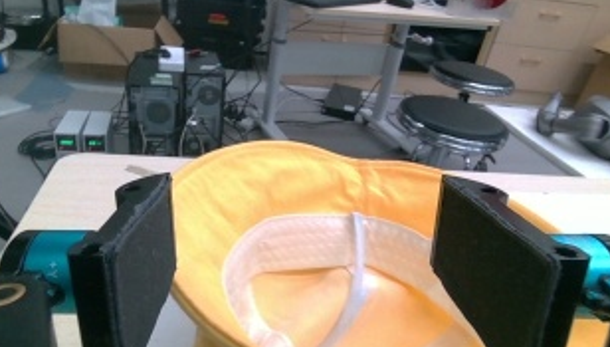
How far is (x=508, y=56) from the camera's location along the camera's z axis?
9.440ft

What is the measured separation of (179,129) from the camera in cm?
150.4

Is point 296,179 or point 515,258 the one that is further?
point 296,179

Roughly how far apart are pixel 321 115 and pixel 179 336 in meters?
2.13

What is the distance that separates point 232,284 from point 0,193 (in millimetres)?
1495

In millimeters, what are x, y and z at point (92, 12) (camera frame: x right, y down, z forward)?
(-1127, -850, 2188)

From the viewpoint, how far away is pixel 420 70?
2803mm

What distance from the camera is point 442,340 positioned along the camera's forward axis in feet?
0.80

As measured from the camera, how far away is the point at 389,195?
268 millimetres

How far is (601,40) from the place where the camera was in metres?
2.89

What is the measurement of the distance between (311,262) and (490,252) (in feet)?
0.55

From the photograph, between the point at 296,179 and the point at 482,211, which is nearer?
the point at 482,211

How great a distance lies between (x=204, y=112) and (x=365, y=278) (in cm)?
148.6

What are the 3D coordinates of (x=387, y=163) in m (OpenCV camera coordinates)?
(0.052, -0.006, 0.283)

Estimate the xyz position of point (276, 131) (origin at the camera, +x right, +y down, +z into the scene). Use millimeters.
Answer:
(-130, -181, 1890)

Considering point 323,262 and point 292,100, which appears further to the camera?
point 292,100

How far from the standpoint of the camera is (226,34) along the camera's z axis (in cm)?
261.5

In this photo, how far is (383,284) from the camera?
0.26m

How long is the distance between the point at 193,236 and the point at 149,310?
10.0cm

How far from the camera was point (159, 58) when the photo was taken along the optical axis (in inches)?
60.40

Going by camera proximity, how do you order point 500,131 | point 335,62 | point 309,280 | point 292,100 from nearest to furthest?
point 309,280 < point 500,131 < point 335,62 < point 292,100

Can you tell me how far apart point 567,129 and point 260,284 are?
259.6 cm

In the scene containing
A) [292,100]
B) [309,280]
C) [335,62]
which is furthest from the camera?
[292,100]
